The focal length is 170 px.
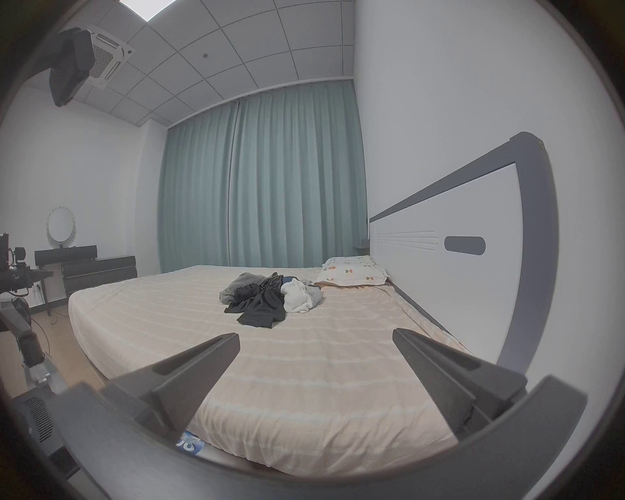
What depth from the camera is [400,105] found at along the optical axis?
1.836ft

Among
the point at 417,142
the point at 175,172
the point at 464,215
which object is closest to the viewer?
the point at 464,215

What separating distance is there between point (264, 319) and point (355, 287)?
1.800ft

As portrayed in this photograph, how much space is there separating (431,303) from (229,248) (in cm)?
215.7

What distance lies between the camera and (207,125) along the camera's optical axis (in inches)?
78.42

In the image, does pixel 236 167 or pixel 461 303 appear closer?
pixel 461 303

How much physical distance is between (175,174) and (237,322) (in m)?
2.913

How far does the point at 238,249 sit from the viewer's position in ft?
6.661

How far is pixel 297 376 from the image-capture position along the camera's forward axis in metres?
0.309

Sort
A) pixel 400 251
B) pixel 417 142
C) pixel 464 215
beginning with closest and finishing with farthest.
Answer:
pixel 464 215, pixel 417 142, pixel 400 251

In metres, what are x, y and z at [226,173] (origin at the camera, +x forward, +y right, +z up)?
(1.980, -1.142, 1.027)

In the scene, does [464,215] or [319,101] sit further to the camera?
[319,101]

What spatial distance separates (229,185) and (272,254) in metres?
1.092

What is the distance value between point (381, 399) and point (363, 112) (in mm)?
2128

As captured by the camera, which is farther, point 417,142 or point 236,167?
point 236,167

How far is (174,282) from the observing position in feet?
3.270

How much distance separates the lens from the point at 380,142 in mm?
1006

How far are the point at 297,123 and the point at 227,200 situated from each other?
133.2 cm

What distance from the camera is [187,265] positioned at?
7.117 feet

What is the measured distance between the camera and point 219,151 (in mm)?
1973

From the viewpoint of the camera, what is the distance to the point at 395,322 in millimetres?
511

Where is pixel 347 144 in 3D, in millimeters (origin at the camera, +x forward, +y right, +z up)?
(1765, 418, 1249)

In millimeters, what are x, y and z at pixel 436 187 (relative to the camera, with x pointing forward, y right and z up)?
(423, 377, 191)
